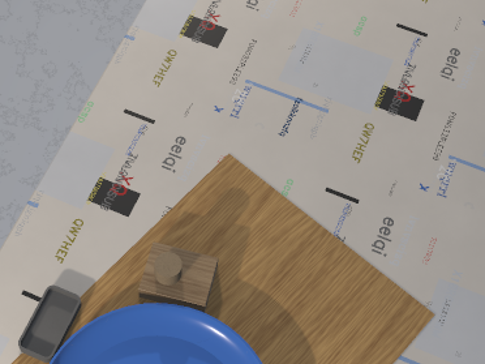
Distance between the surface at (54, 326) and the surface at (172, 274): 4.7 inches
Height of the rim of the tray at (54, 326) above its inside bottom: 0.3 inches
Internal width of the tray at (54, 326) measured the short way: 1.2 inches
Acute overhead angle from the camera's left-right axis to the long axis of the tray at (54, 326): 68 deg
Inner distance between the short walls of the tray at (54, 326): 2.5 inches
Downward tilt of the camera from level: 61 deg
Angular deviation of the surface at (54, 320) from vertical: 90 deg
